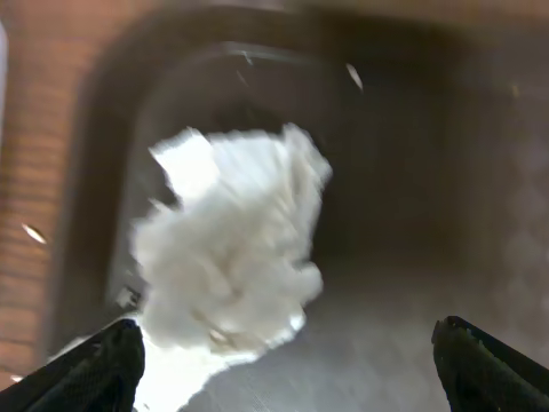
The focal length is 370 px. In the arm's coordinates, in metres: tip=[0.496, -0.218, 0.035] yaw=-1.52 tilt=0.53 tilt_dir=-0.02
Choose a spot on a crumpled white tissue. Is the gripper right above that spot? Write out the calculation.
Crumpled white tissue: pixel (232, 247)
Going straight down, the gripper lands at: (282, 331)
Error right in the image ≈ -0.013 m
Error up in the image ≈ 0.024 m
Image right, in the arm's axes = (cos(yaw), sin(yaw)) = (cos(-1.52), sin(-1.52)) = (0.051, -0.999)
Image up, in the arm's axes = (-sin(yaw), cos(yaw)) = (0.999, 0.051)
Move = error right * image right + error up * image up = -0.013 * (0.051, -0.999) + 0.024 * (0.999, 0.051) = (0.023, 0.014) m
Goal = tip + move = (0.496, -0.218) + (0.023, 0.014) = (0.519, -0.204) m
Distance to move = sqrt(0.023^2 + 0.014^2) = 0.027 m
Lined up (within 0.02 m)? 0.027 >= 0.02, so no
